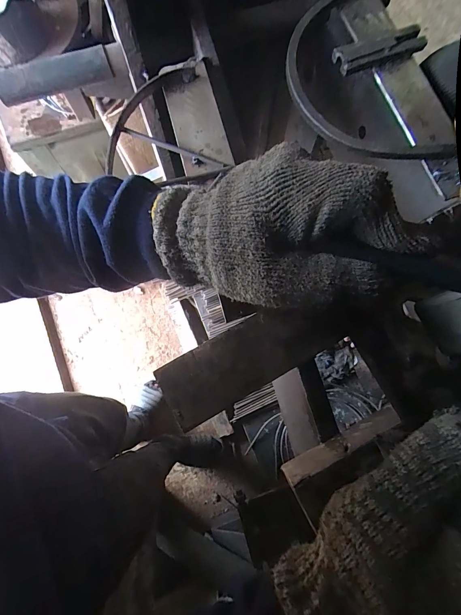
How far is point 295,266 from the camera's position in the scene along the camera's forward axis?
0.163 meters

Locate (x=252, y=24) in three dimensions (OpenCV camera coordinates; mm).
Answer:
(29, -369, 405)

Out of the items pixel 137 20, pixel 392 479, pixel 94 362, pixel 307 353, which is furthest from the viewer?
pixel 94 362

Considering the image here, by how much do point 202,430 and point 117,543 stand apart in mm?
692

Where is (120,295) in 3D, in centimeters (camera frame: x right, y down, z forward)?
(-44.4, -5.0, 126.3)

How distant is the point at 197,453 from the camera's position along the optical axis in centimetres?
108.8

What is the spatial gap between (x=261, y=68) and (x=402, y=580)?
0.572 m

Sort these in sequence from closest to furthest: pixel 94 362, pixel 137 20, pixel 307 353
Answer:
pixel 307 353 < pixel 137 20 < pixel 94 362

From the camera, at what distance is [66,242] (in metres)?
0.216

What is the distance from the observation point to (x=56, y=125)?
84.0cm

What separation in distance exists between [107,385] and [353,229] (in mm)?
1208

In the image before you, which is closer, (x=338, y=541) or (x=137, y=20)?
(x=338, y=541)

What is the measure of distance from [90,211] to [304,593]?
255mm

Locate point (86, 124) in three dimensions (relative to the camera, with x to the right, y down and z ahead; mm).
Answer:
(-386, -489, 834)

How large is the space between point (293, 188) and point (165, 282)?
1157 millimetres

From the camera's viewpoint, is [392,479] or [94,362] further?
[94,362]

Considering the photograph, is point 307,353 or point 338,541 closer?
point 338,541

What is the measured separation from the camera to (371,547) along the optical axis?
0.142m

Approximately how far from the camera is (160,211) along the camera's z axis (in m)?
0.194

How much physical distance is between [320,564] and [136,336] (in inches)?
45.12

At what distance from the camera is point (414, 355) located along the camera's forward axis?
0.716ft

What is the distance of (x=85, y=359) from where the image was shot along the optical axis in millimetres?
1225

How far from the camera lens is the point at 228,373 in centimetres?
22.4
